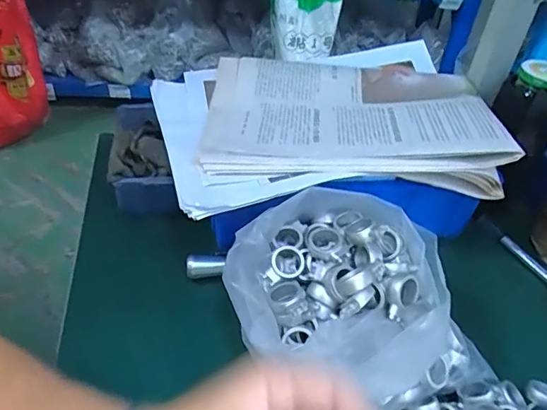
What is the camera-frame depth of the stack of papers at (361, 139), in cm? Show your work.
Edge pixels: (166, 148), (503, 125)
Actual size across the line of sight ≈ 33.9 cm
Size in pixels = sqrt((503 - 166)^2 + (148 - 125)^2) = 338 px
Focal length ≈ 470 px
Distance = focal length * actual size / size in pixels = 470 * 33.9 / 338 = 47.1 cm
